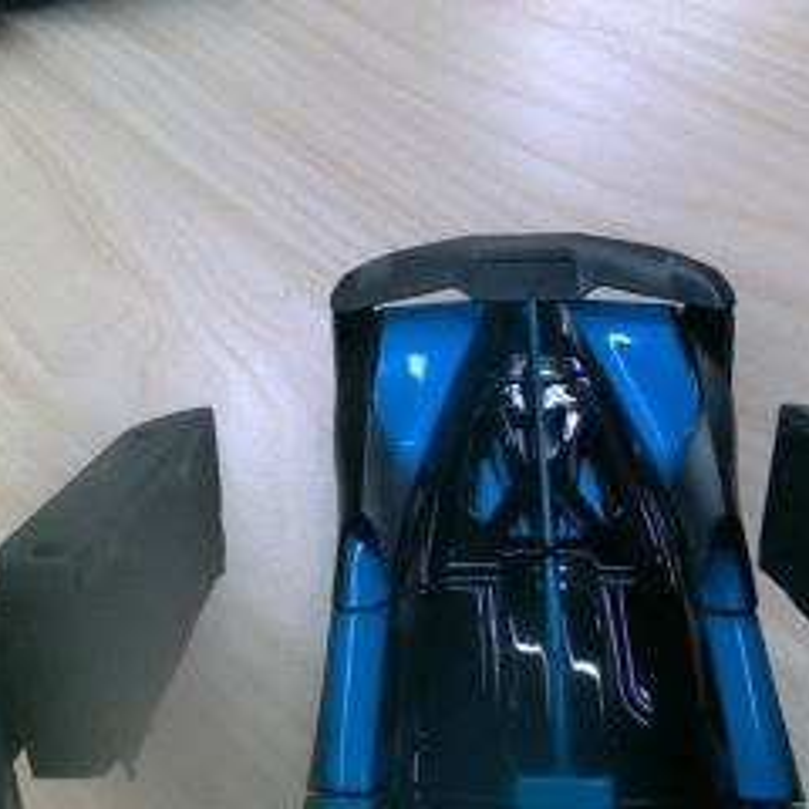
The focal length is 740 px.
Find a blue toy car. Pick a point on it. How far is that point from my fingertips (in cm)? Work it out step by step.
Where the fingertips would meet: pixel (484, 446), depth ≈ 11.2 cm
Blue toy car: pixel (551, 669), depth ≈ 7.6 cm
Ahead = object depth − fingertip depth = 7.6 − 11.2 = -3.6 cm
Right of the fingertips ≈ 0.4 cm
Down from the fingertips ≈ 2.1 cm
Distance = √(ahead² + right² + down²) = √((-3.6)² + 0.4² + 2.1²) = 4.2 cm
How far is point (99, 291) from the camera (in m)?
0.17
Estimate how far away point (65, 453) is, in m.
0.15
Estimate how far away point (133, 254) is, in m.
0.18
